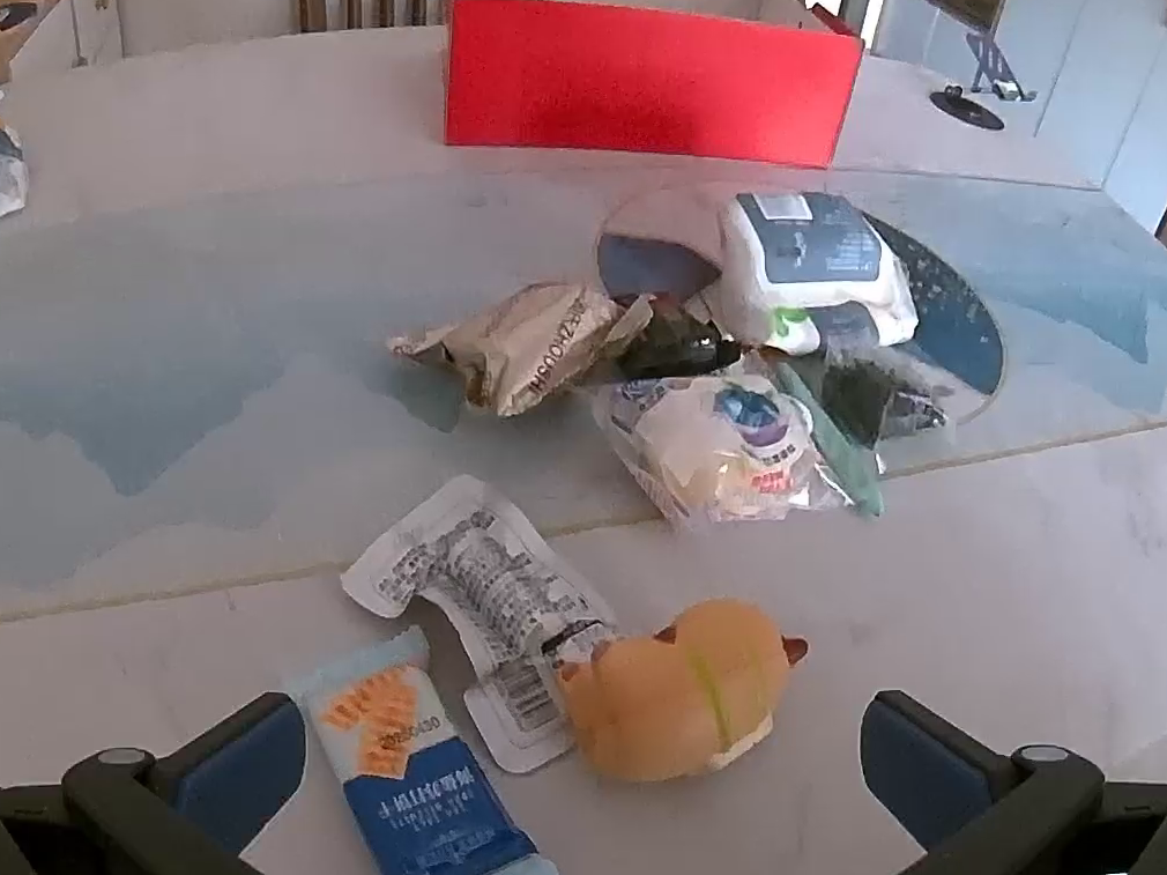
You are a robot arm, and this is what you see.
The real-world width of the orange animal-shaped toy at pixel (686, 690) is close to 45 mm.
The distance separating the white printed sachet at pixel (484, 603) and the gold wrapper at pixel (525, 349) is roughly 103 mm.
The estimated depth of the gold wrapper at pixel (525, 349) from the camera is 332 mm.
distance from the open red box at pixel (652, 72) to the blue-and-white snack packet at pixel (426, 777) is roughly 458 mm
